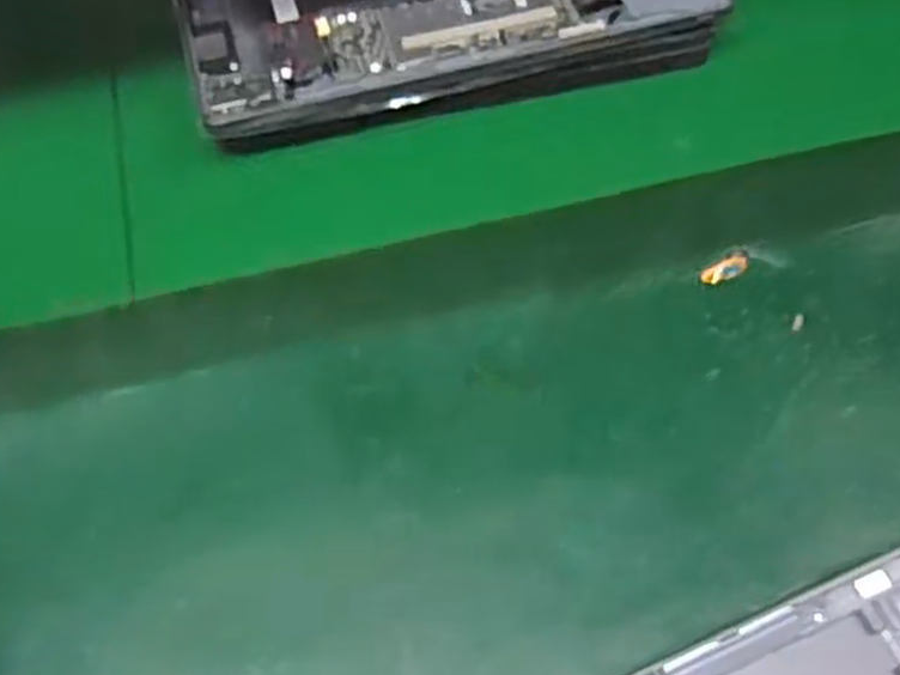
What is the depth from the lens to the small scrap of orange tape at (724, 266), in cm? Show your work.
Edges: (699, 283), (749, 258)
Real size parallel to the image plane ≈ 2.4 cm
Size in pixels = √((749 - 699)² + (283 - 258)²) = 56 px
Focal length ≈ 890 px
Distance from the camera = focal length × real size / size in pixels = 890 × 2.4 / 56 = 38.1 cm
